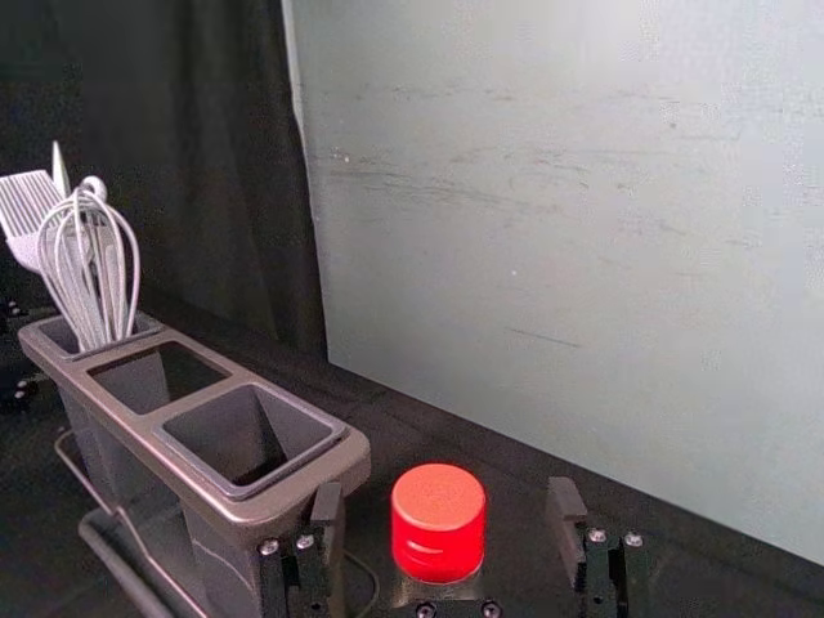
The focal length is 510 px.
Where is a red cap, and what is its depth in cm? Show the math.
Pixel: (439, 501)
Endpoints: (438, 464), (438, 582)
Apparent size = 582 - 464 = 118 px
Physical size ≈ 3.4 cm
Distance = focal length * physical size / apparent size = 510 * 3.4 / 118 = 14.7 cm
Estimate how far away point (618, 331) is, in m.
0.68
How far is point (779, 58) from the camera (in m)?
0.48
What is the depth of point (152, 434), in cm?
19.8
